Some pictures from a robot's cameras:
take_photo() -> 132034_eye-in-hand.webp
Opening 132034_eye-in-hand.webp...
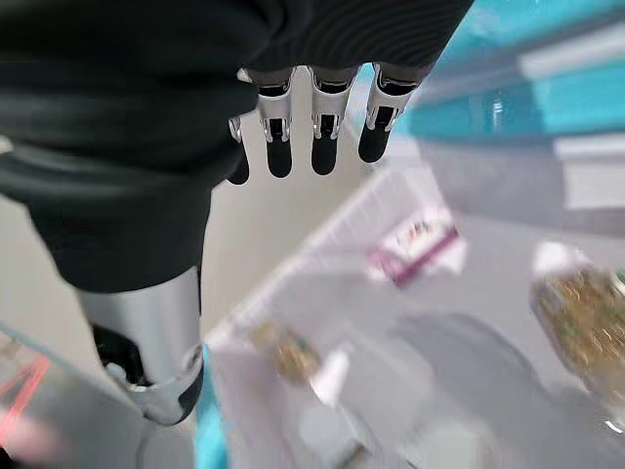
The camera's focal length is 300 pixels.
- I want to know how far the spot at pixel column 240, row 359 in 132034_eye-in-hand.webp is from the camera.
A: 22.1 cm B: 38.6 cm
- B
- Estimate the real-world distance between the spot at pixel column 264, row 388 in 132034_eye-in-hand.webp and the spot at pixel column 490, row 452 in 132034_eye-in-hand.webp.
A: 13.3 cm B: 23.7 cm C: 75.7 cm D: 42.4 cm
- B
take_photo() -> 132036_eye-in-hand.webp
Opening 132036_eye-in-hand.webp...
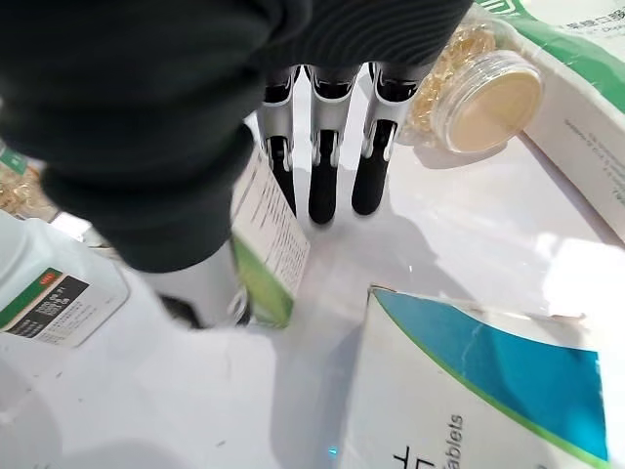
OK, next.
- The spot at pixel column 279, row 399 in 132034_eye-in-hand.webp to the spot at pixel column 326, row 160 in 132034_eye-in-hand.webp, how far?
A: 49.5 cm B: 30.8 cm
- B
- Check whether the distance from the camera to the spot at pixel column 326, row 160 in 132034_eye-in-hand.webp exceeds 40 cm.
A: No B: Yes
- A
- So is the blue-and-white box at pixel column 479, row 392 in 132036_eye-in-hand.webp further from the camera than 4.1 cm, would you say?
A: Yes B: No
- A
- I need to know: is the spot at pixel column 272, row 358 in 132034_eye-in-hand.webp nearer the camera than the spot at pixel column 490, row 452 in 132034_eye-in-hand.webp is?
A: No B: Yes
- A
